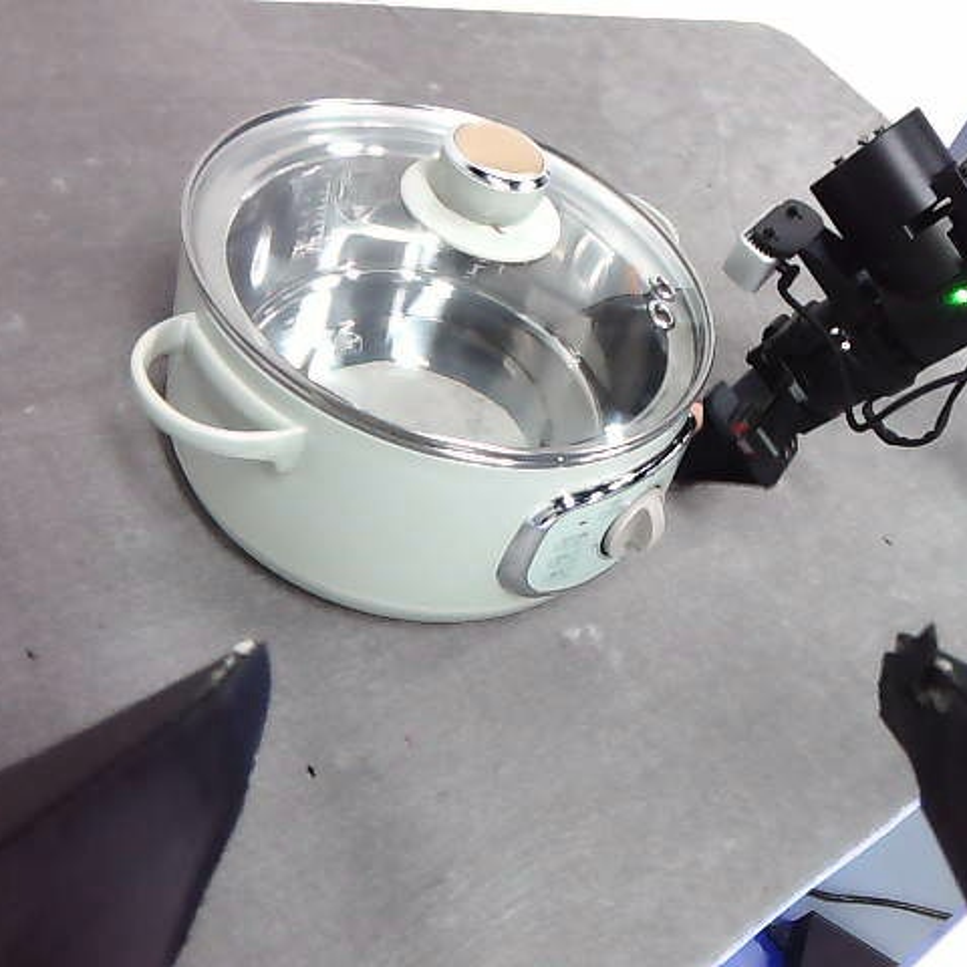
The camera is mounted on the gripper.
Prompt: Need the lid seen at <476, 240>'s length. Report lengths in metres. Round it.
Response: 0.24 m

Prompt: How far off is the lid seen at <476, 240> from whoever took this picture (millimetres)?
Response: 372 mm

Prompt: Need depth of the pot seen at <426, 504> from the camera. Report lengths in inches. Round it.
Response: 14 in

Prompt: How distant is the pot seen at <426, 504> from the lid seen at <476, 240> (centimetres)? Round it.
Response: 11 cm

